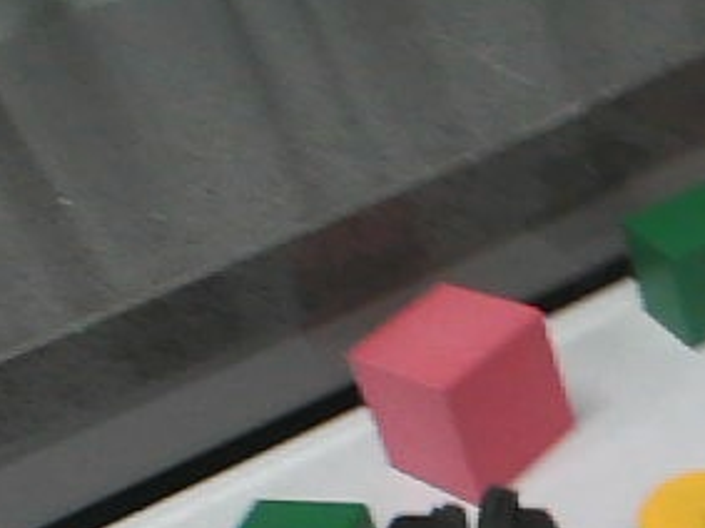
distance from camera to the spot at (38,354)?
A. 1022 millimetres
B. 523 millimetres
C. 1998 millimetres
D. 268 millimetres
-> B.
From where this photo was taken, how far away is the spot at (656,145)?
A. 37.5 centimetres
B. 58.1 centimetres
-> B.
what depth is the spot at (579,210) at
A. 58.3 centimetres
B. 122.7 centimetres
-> A.
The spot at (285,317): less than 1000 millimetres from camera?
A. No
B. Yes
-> B.
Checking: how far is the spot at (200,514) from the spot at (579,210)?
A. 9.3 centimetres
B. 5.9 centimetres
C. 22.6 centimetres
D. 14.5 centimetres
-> C.
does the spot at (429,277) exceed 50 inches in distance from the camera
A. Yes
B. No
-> B.
